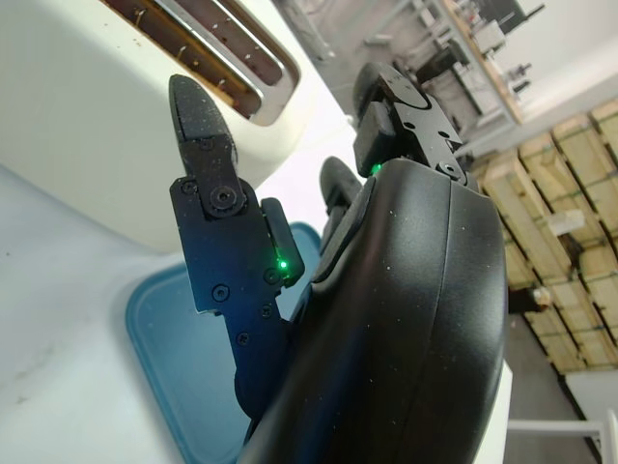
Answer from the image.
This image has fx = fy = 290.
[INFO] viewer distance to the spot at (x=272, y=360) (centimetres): 6.8
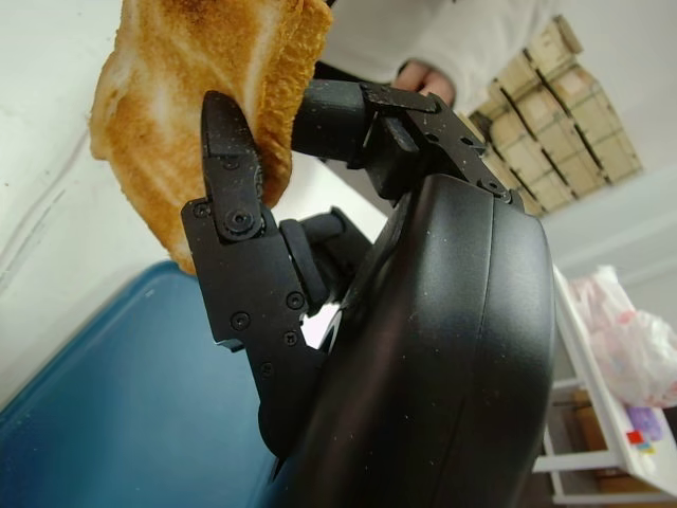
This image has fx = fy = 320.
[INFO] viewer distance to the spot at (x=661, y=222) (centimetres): 251.8
